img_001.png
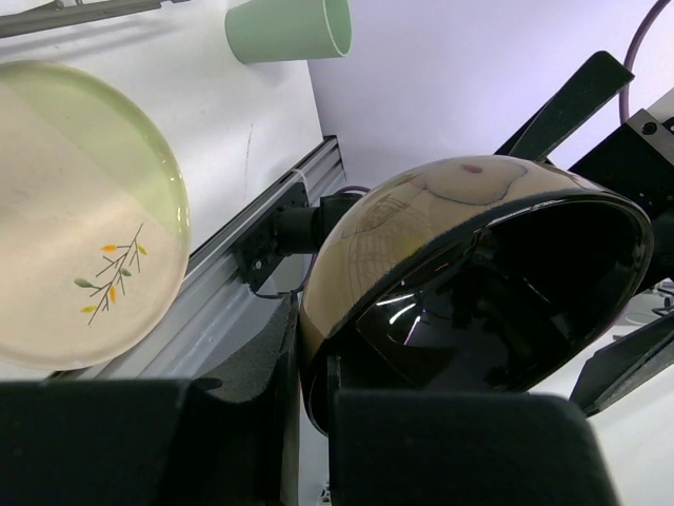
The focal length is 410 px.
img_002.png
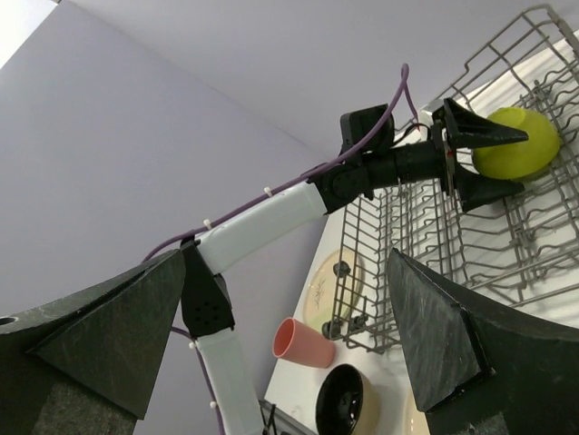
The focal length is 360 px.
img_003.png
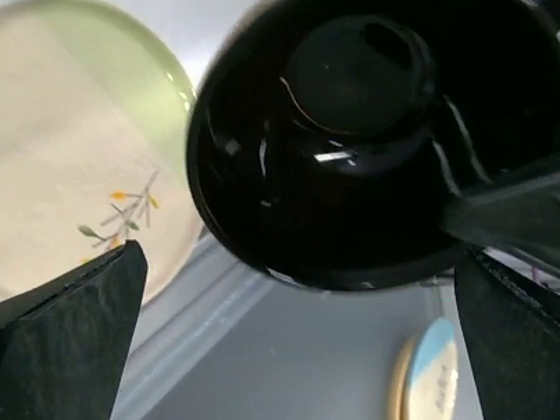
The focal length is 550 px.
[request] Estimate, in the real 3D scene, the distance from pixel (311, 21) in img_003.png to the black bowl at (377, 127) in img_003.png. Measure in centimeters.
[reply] I get 5.1 cm.
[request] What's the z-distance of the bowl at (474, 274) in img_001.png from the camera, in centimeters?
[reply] Close to 16.9 cm.
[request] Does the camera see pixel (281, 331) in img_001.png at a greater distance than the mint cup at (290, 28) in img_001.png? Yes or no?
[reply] No
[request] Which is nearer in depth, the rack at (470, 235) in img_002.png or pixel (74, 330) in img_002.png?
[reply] Pixel (74, 330) in img_002.png is closer to the camera.
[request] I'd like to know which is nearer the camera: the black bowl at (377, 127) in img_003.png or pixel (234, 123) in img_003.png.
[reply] Pixel (234, 123) in img_003.png is the nearer one.
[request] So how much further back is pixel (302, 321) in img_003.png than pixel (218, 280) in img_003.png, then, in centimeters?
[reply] 10.8 cm.
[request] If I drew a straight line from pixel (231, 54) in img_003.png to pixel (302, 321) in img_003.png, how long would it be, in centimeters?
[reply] Looks like 48.4 cm.
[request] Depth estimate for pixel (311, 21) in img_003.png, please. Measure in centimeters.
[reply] Somewhere near 15.0 cm.
